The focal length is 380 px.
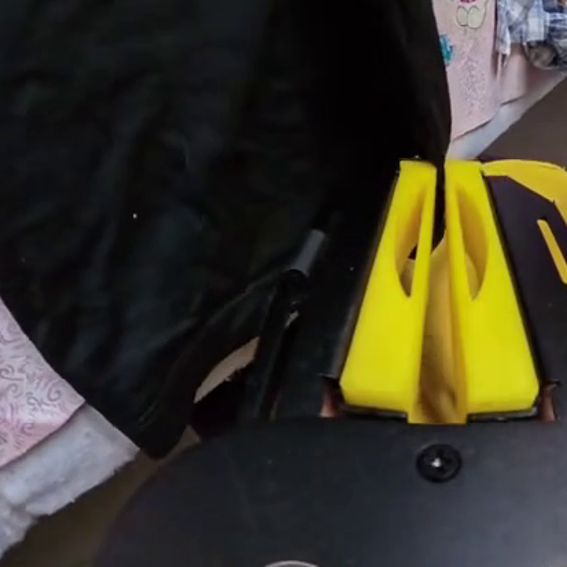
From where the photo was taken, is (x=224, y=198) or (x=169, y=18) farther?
(x=224, y=198)

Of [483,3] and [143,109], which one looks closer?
[143,109]

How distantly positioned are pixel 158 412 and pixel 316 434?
0.12 metres

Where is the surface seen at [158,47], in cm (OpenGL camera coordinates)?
(-5.0, 7.7, -11.9)

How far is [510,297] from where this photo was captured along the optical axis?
7.2cm

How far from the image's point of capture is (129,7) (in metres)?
0.11

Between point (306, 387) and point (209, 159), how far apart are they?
0.354ft

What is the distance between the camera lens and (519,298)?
71 mm

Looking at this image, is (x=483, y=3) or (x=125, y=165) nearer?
(x=125, y=165)

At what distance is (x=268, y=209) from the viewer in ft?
0.60

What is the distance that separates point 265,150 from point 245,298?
0.07 m

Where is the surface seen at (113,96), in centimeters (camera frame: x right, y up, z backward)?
(-6.1, 5.6, -11.7)

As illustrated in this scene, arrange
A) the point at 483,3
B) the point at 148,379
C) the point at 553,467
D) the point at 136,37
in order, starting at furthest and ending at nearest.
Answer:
the point at 483,3, the point at 148,379, the point at 136,37, the point at 553,467

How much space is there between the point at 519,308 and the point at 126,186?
12.8 cm

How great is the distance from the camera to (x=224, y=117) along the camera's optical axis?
0.480ft

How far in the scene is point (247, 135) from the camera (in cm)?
15.8

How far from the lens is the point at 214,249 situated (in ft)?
0.56

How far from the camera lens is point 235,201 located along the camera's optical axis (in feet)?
0.55

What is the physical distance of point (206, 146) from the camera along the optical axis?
148 mm

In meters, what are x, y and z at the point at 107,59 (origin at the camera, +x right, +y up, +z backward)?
(-0.063, 0.066, -0.110)

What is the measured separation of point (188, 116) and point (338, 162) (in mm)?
85

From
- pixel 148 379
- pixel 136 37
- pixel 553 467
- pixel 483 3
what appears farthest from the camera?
pixel 483 3

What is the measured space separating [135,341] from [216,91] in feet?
0.33
